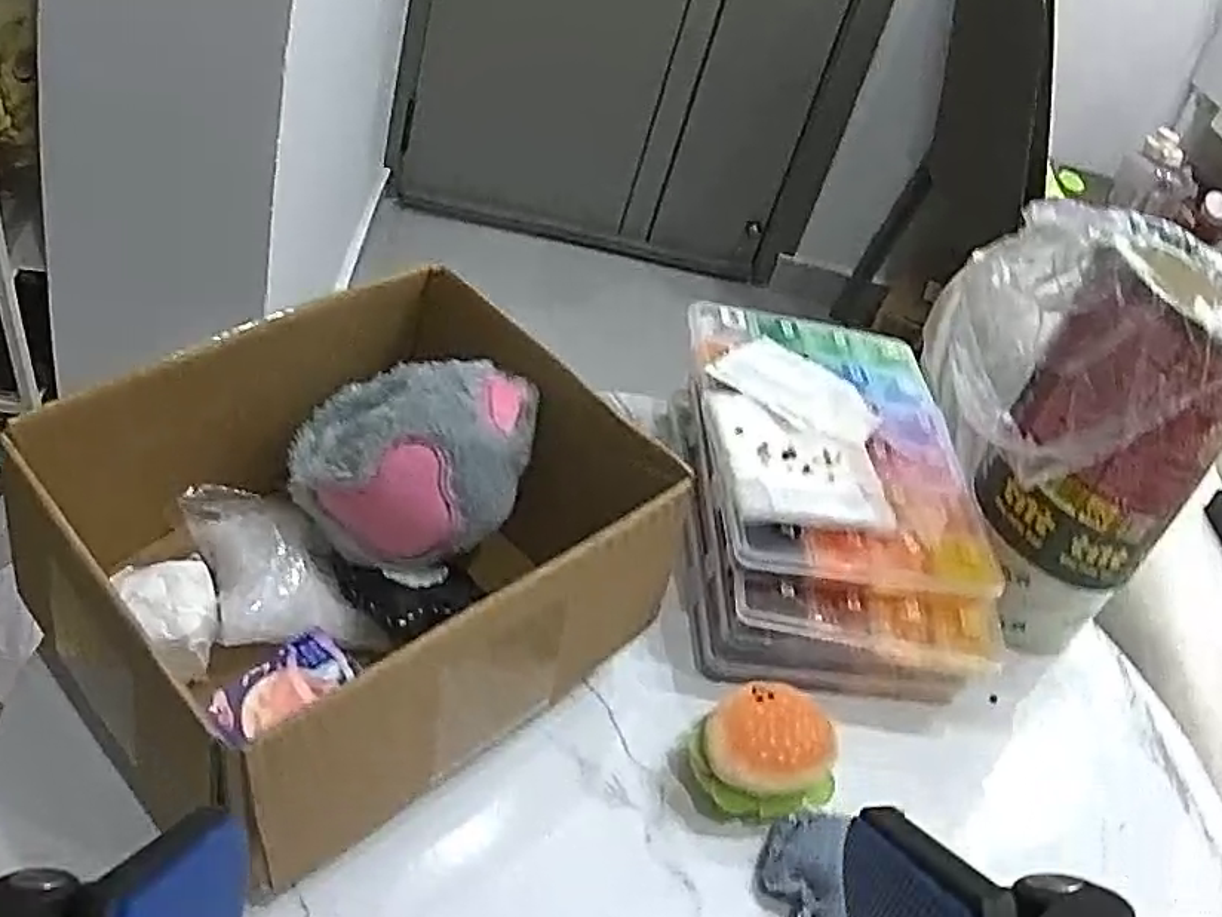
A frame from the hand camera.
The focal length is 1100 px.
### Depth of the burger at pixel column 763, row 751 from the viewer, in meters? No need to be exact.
0.40 meters

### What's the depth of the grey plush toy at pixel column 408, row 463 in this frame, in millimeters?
395 millimeters

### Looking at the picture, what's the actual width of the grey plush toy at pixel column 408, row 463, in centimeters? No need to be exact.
9 centimeters

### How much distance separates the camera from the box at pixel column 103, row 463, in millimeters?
380 millimeters

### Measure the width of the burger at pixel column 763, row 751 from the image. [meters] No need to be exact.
0.06 meters

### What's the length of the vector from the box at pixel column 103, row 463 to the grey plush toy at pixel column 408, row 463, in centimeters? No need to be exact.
11 centimeters

